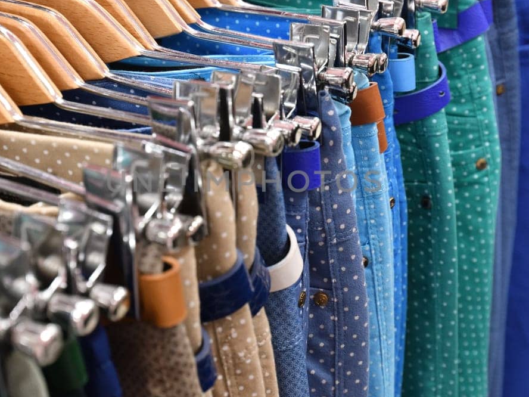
1. Estimate the camera's range to the leather belt loop tab at x=163, y=295. In cm, please.
Approx. 89.9 cm.
